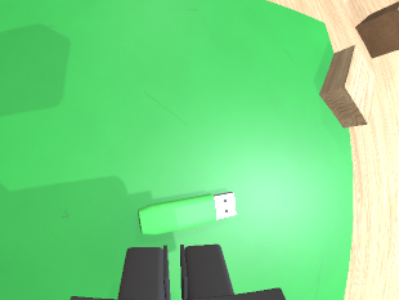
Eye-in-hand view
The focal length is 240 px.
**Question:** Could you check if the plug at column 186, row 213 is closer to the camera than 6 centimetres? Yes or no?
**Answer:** No

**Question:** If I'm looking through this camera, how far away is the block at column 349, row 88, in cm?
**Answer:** 14.3 centimetres

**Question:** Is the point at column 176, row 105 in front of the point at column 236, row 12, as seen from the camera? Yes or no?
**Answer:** Yes

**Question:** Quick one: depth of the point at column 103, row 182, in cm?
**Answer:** 10.0 centimetres

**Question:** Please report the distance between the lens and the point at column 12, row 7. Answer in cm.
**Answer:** 8.5 centimetres

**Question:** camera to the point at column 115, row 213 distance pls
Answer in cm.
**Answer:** 10.1 centimetres

